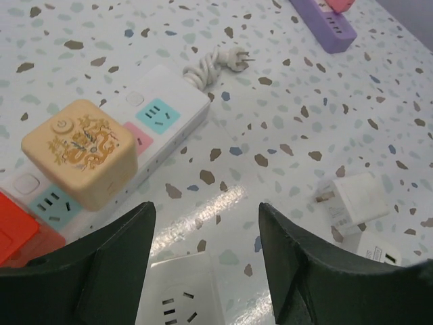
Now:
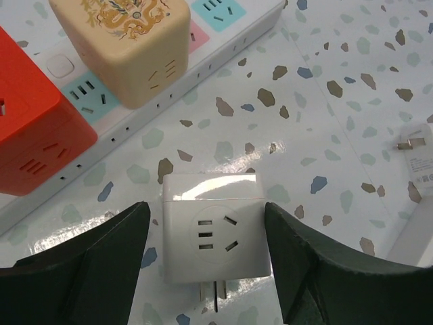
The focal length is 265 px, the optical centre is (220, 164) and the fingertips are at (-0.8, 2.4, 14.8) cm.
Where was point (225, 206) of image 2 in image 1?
[182, 284]
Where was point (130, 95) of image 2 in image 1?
[92, 203]
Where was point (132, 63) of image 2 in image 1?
[93, 185]
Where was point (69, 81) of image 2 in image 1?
[36, 196]
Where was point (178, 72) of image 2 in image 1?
[130, 175]
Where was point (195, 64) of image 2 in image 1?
[144, 163]
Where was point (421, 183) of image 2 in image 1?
[339, 226]
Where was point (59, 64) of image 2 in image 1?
[26, 182]
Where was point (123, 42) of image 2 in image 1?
[85, 173]
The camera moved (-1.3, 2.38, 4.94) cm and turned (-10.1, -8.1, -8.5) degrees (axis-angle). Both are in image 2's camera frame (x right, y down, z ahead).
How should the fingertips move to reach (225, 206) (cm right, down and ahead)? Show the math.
Same point in image 1: (182, 284)
Lens distortion: small
Corrected for the turn = (182, 284) rotated by (10.1, 8.1, 8.5) degrees = (208, 227)
Disparity in y = 227 - 206 = 21 px
Pixels from centre = 227 - 164 = 63 px
Depth = (focal length * move down - pixels from centre * move ahead) / disparity = (265 * 2.38 - 63 * 4.94) / 21 = (630.7 - 311.22) / 21 = 319.48 / 21 = 15.2 cm
Right of the camera = (x - centre x) * depth / focal length = (225 - 220) * 15.2 / 265 = 0.3 cm
Down from the camera = (y - centre y) * depth / focal length = (206 - 164) * 15.2 / 265 = 2.4 cm
From the fingertips = (right, down, depth) - fingertips = (0.3, 2.4, 15.2) - (-0.8, 2.4, 14.8) = (1.1, 0.0, 0.4) cm
Would the fingertips close on that exact spot? yes
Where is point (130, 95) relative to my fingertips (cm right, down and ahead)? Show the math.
Same point in image 1: (92, 203)
Lens distortion: small
Corrected for the turn = (92, 203) rotated by (10.1, 8.1, 8.5) degrees = (135, 140)
Disparity in y = 140 - 95 = 45 px
Pixels from centre = 140 - 164 = -24 px
Depth = (focal length * move down - pixels from centre * move ahead) / disparity = (265 * 2.38 - (-24) * 4.94) / 45 = (630.7 - (-118.56)) / 45 = 749.26 / 45 = 16.7 cm
Right of the camera = (x - centre x) * depth / focal length = (130 - 220) * 16.7 / 265 = -5.7 cm
Down from the camera = (y - centre y) * depth / focal length = (95 - 164) * 16.7 / 265 = -4.3 cm
From the fingertips = (right, down, depth) - fingertips = (-5.7, -4.3, 16.7) - (-0.8, 2.4, 14.8) = (-4.9, -6.7, 1.9) cm
Would the fingertips close on that exact spot? no
